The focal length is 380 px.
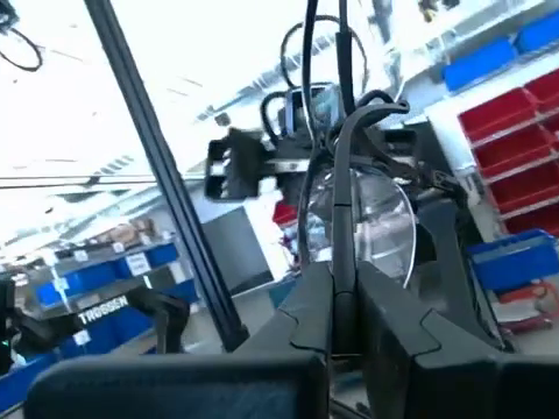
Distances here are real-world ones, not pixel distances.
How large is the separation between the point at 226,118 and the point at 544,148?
3282mm

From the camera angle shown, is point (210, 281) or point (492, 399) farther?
point (210, 281)

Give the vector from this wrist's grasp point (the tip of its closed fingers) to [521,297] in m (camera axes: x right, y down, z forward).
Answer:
(1.582, 0.564, 2.247)

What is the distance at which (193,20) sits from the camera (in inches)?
134.14

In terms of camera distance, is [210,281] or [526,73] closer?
[210,281]

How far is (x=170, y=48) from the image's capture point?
359.7cm

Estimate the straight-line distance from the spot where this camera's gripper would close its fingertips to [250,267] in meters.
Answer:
5.00

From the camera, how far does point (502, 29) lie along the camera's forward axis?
3296mm

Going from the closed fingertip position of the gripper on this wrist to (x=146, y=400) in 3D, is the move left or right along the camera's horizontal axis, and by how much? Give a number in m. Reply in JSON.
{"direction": "left", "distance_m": 0.032}

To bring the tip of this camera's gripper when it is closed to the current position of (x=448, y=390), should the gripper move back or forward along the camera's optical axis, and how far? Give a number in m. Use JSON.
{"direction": "back", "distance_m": 0.063}

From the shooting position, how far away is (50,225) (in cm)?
428.2

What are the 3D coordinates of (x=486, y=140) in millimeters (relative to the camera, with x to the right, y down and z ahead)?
(1804, -605, 3139)

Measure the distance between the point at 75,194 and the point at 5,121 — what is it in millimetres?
1246

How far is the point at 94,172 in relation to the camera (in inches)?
171.96

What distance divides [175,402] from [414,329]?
0.04 m

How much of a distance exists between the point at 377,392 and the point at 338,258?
3.3 centimetres

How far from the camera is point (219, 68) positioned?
13.614ft

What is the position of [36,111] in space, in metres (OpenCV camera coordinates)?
(-2.063, -0.839, 3.350)

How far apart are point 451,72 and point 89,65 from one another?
10.190 ft

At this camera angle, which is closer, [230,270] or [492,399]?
[492,399]

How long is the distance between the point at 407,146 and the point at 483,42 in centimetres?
390.5

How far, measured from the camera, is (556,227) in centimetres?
300.0

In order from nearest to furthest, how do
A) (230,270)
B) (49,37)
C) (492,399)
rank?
1. (492,399)
2. (49,37)
3. (230,270)

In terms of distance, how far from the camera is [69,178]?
13.942ft

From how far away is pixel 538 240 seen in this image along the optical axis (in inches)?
89.73

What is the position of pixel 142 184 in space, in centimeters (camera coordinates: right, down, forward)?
(-159.7, -29.3, 454.4)

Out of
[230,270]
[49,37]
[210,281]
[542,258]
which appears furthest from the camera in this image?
[230,270]
